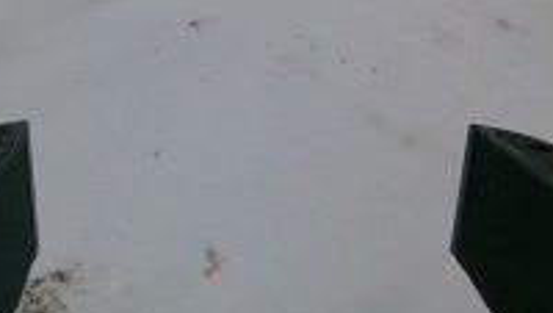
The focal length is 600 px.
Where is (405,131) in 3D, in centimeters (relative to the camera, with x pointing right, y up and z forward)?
(4.9, 1.0, 24.3)

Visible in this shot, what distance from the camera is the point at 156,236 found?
201mm

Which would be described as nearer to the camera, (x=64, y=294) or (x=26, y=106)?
(x=64, y=294)

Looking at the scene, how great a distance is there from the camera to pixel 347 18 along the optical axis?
0.975 feet

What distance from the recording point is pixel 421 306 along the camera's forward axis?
191 millimetres

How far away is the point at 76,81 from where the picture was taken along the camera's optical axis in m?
0.26

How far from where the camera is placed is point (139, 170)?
222 mm

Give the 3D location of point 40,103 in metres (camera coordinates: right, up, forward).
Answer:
(-0.101, 0.022, 0.244)

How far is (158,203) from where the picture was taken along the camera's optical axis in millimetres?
212

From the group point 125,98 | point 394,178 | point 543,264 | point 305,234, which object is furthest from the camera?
point 125,98

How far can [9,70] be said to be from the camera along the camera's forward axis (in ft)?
0.85

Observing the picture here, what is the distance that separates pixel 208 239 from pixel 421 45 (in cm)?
14.3

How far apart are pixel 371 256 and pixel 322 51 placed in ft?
0.36

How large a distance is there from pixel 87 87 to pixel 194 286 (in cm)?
11.1

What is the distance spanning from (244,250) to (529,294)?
11.9cm

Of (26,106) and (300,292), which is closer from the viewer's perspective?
(300,292)

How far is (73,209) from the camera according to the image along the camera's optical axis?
0.679 feet

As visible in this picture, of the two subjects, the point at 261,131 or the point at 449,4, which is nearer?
the point at 261,131

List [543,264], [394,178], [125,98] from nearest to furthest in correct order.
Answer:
[543,264], [394,178], [125,98]

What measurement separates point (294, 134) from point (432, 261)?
0.07 m

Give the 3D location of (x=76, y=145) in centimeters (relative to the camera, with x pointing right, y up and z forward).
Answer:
(-7.9, 0.4, 22.9)

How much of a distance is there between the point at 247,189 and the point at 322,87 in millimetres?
66

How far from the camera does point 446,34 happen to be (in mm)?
290
